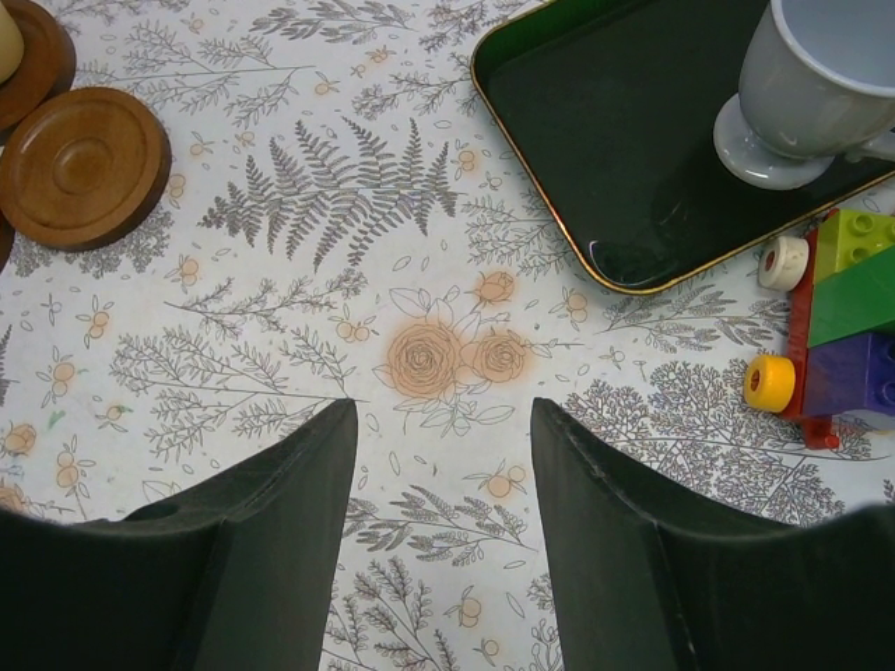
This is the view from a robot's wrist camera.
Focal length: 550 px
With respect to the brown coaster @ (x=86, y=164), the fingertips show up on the right side of the frame.
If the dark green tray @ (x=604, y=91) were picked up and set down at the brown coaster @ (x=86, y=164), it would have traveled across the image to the left.
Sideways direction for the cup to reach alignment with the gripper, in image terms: left.
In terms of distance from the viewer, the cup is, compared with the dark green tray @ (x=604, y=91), closer.
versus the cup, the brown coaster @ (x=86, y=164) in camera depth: farther
